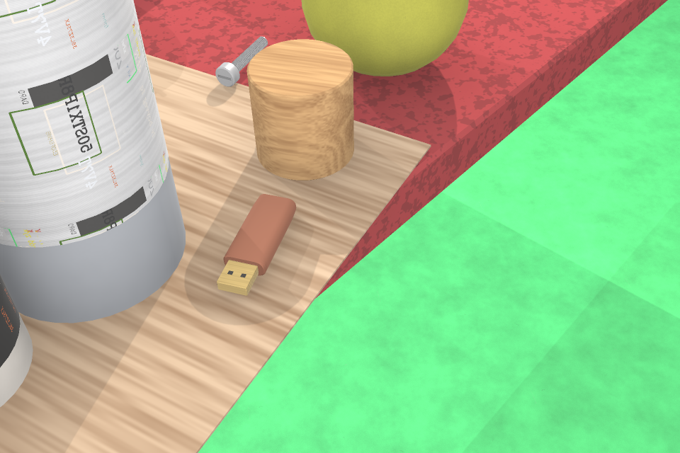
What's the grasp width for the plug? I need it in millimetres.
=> 17 millimeters
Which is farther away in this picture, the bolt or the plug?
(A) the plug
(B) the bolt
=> B
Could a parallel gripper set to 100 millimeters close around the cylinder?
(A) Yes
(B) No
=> A
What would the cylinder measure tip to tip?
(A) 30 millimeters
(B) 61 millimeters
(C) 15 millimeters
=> B
